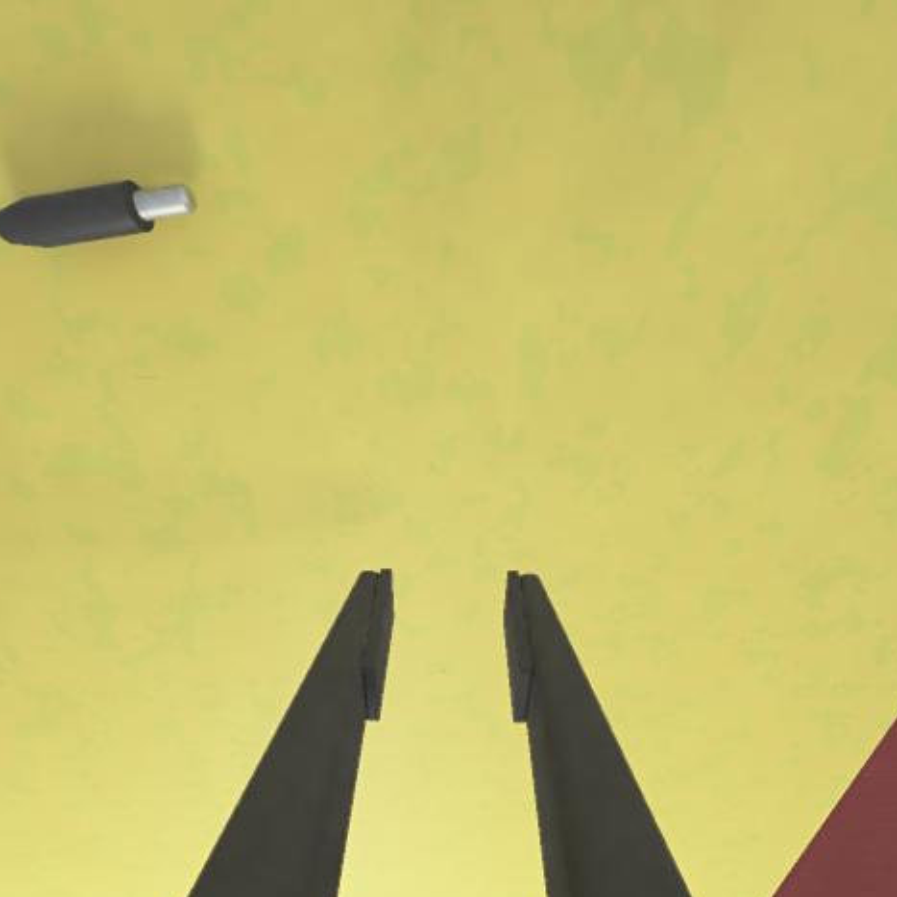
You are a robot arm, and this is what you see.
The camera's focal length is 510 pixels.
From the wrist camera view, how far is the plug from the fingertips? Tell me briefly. The plug is 10.4cm away.
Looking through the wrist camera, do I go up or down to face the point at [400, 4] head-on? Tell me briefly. Camera frame says up.
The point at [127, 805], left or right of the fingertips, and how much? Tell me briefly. 13.8cm left, roughly.
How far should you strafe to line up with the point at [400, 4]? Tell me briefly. 0.8cm left, more or less.
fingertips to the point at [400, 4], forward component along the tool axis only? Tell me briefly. 4.0cm from the fingertips.
